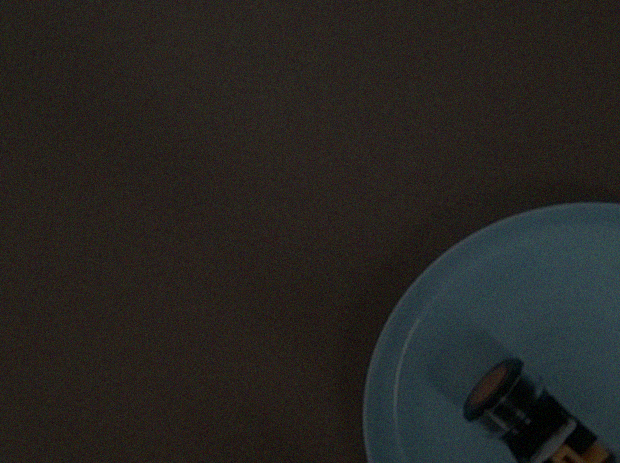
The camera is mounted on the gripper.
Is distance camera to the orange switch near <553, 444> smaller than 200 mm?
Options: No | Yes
No
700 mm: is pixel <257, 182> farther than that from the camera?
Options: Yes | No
No
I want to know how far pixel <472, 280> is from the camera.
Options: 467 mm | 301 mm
301 mm
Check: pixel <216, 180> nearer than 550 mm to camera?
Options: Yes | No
Yes
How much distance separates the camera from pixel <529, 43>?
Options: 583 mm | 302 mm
302 mm
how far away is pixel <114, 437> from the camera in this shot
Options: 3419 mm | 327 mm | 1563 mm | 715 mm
327 mm
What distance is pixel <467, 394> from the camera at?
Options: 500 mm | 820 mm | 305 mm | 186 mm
305 mm
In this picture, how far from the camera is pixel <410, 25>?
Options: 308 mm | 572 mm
308 mm
